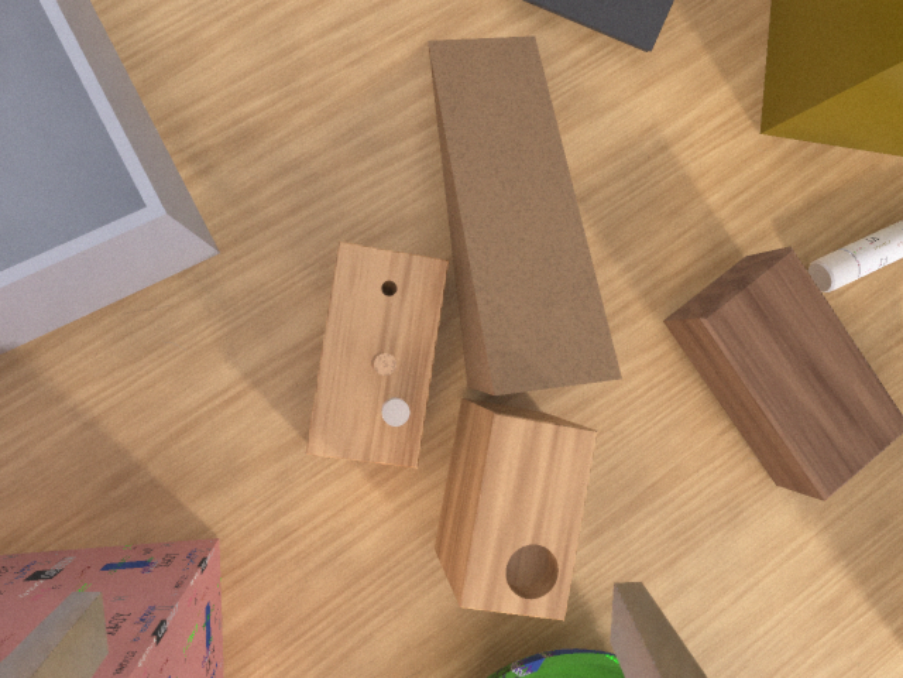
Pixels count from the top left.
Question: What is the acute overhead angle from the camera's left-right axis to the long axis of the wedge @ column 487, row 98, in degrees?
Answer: 83°

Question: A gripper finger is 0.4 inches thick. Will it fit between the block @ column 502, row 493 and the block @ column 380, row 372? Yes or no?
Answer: yes

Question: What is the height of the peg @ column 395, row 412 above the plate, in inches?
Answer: 0.3 inches

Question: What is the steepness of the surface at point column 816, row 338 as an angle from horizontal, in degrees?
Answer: 0°

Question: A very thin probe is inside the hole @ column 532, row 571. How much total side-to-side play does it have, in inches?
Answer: 0.7 inches

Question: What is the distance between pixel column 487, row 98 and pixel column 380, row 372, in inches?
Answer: 4.9 inches

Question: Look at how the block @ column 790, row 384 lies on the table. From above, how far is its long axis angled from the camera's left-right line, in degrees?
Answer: 54°

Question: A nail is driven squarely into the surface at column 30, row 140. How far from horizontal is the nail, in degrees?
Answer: 90°

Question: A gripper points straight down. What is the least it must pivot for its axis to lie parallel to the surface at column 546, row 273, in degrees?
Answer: 70°

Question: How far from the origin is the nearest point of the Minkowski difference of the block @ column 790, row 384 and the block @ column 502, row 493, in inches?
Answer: 2.6 inches

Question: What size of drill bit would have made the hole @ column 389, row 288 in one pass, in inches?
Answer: 0.2 inches

